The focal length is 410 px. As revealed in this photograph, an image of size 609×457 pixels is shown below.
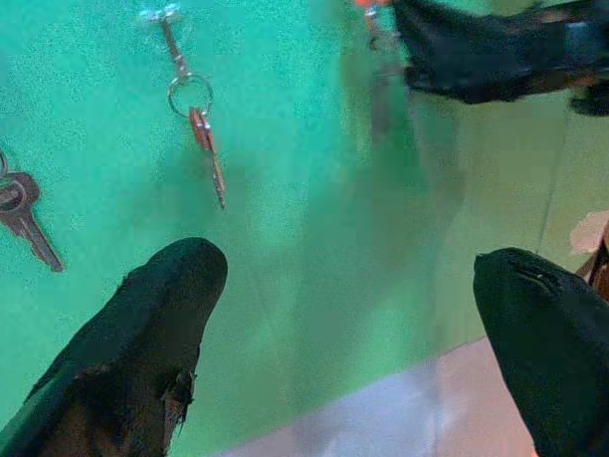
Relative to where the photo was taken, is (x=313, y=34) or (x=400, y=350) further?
(x=400, y=350)

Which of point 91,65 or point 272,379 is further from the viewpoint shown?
point 272,379

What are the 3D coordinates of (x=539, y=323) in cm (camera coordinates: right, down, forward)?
(4.3, 1.7, 7.3)

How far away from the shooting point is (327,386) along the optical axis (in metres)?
0.313

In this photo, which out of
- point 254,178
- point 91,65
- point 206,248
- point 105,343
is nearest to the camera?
point 105,343

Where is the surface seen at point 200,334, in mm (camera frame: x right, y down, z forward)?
(-23, 23, 89)

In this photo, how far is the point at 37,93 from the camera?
0.522 feet

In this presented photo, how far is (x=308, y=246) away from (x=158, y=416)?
171 millimetres

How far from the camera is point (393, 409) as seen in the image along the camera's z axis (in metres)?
0.370

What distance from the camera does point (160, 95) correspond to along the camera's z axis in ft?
0.569

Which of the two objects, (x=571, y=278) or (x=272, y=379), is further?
(x=272, y=379)

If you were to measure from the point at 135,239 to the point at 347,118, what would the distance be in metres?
0.122

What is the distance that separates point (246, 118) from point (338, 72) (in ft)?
0.165

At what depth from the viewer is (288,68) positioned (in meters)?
0.190

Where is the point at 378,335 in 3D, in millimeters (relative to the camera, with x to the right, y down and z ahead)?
(55, 79, 299)

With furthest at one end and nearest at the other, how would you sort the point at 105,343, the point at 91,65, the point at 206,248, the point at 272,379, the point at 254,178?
the point at 272,379
the point at 254,178
the point at 91,65
the point at 206,248
the point at 105,343

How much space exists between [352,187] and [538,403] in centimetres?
16.6

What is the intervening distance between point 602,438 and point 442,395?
0.363 m

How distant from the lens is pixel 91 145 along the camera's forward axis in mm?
172

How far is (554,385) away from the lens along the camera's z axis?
6.9 cm

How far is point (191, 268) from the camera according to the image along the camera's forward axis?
0.269ft

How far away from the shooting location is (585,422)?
6.2 cm

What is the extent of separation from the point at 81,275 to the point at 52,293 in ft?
0.054
